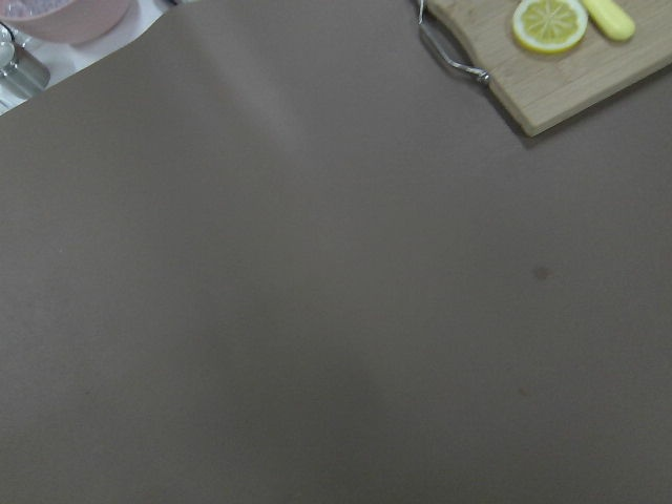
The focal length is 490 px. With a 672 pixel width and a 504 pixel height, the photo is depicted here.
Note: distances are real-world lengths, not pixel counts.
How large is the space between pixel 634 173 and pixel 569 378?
170 millimetres

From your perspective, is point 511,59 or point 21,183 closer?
point 511,59

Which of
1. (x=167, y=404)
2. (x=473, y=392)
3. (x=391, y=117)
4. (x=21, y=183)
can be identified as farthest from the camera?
(x=21, y=183)

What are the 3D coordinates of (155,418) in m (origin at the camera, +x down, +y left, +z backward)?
(0.134, 0.148, -0.399)

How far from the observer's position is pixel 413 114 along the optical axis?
0.42 m

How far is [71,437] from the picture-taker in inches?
15.98

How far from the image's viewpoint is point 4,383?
426 millimetres

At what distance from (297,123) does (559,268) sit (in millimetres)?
251

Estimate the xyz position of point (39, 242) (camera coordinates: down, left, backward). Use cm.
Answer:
(-1.2, 27.6, -45.2)

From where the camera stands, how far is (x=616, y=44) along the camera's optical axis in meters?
0.39

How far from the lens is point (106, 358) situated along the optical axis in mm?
417

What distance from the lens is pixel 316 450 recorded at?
374mm

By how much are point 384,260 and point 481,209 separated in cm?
8.9

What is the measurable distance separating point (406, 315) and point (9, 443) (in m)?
0.35

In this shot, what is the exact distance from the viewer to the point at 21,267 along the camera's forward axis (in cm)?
44.9

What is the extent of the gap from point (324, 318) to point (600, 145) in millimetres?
263

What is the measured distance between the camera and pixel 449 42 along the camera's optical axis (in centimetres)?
43.7

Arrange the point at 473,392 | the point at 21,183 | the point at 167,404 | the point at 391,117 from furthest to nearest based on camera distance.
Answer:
the point at 21,183, the point at 391,117, the point at 167,404, the point at 473,392

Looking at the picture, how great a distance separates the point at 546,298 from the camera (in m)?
0.37

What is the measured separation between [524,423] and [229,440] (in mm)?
225

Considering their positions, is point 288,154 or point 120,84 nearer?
point 288,154

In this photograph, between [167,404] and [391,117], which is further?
[391,117]

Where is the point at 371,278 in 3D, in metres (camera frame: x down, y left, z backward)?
(0.019, -0.028, -0.398)
